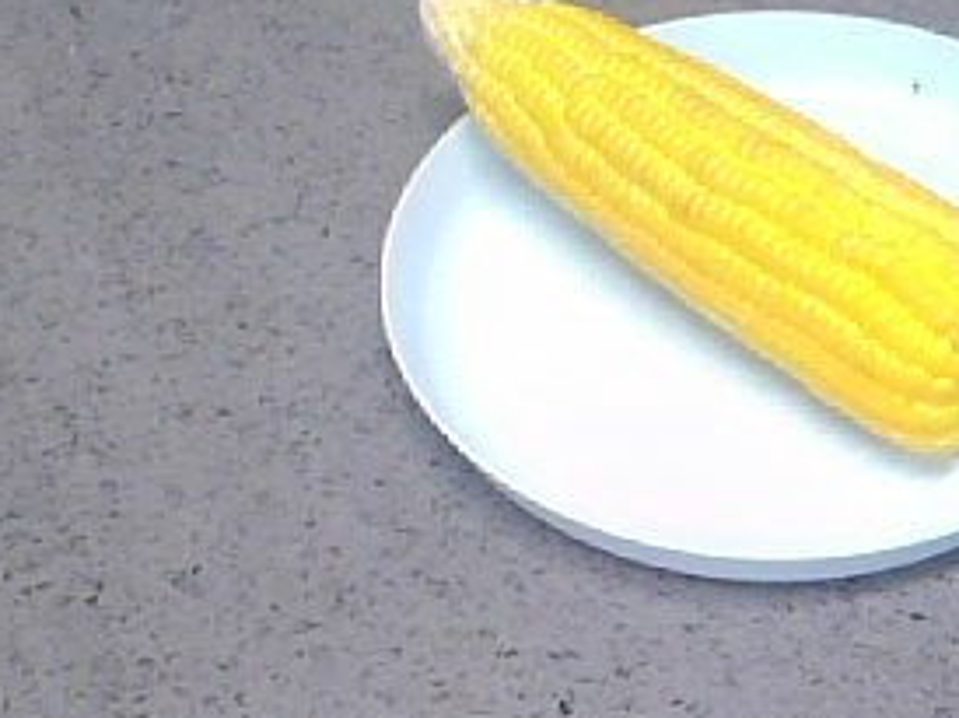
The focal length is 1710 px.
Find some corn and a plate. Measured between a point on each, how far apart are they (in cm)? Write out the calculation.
Corn: pixel (862, 281), depth ≈ 35.7 cm
Plate: pixel (589, 394), depth ≈ 39.8 cm
Difference in the image plane ≈ 6.0 cm
Depth difference = 39.8 - 35.7 = 4.1 cm
Straight-line distance = sqrt(difference in the image plane^2 + depth difference^2) = sqrt(6.0^2 + 4.1^2) = 7.3 cm
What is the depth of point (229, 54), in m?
0.491
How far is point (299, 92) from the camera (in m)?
0.479
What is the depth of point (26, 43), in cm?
49.9
